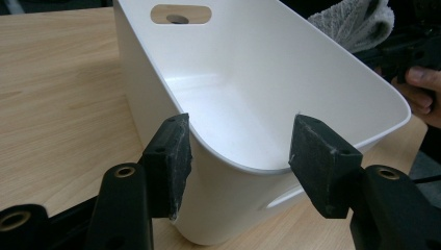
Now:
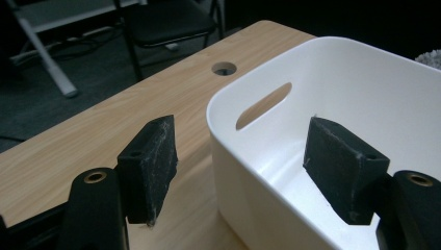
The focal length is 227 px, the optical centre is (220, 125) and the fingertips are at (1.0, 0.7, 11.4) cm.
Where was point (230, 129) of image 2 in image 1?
[143, 17]
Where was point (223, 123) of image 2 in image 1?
[135, 5]
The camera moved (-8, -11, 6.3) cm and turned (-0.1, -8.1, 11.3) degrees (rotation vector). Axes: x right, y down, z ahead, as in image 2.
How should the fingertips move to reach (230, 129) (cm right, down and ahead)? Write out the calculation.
In image 1: (143, 17)
Lens distortion: small
With the camera's turn undone = (143, 17) rotated by (0.1, 8.1, -11.3) degrees = (159, 35)
Parallax in y = 35 - 129 = -94 px
Pixels from centre = 35 - 125 = -90 px
Depth = (focal length · move down - pixels from centre · move ahead) / parallax = (227 · (-11) - (-90) · 6.3) / (-94) = (-2497 - (-567)) / (-94) = -1930 / (-94) = 20.5 cm
Right of the camera = (x - centre x) · depth / focal length = (230 - 220) · 20.5 / 227 = 0.9 cm
Down from the camera = (y - centre y) · depth / focal length = (129 - 125) · 20.5 / 227 = 0.4 cm
Offset = (right, down, depth) - fingertips = (0.9, 0.4, 20.5) - (1.0, 0.7, 11.4) = (-0.1, -0.3, 9.1) cm
Is that point where the fingertips would close? no
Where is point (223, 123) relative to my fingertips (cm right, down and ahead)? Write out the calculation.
In image 1: (135, 5)
Lens distortion: small
With the camera's turn undone = (135, 5) rotated by (0.1, 8.1, -11.3) degrees = (149, 25)
Parallax in y = 25 - 123 = -98 px
Pixels from centre = 25 - 125 = -100 px
Depth = (focal length · move down - pixels from centre · move ahead) / parallax = (227 · (-11) - (-100) · 6.3) / (-98) = (-2497 - (-630)) / (-98) = -1867 / (-98) = 19.1 cm
Right of the camera = (x - centre x) · depth / focal length = (223 - 220) · 19.1 / 227 = 0.3 cm
Down from the camera = (y - centre y) · depth / focal length = (123 - 125) · 19.1 / 227 = -0.2 cm
Offset = (right, down, depth) - fingertips = (0.3, -0.2, 19.1) - (1.0, 0.7, 11.4) = (-0.7, -0.9, 7.7) cm
Is that point where the fingertips would close? no
